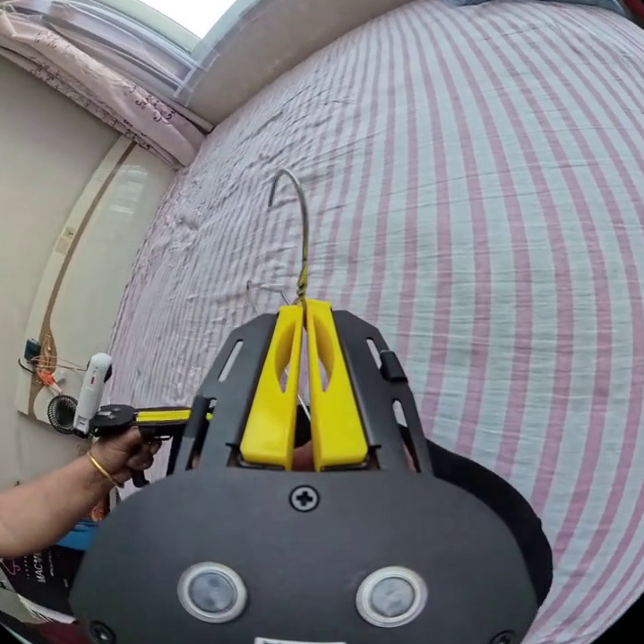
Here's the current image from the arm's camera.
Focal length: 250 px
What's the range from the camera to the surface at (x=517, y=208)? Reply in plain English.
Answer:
Close to 0.186m.
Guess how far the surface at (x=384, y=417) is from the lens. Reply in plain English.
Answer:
About 0.071m from the camera.
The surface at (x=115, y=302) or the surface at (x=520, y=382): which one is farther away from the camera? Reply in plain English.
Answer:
I'd go with the surface at (x=115, y=302).
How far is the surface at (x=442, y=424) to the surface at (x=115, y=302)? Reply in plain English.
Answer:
Around 1.698m.
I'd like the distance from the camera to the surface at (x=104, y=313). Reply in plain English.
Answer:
Roughly 1.154m from the viewpoint.
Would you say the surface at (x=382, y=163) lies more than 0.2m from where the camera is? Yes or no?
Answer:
yes
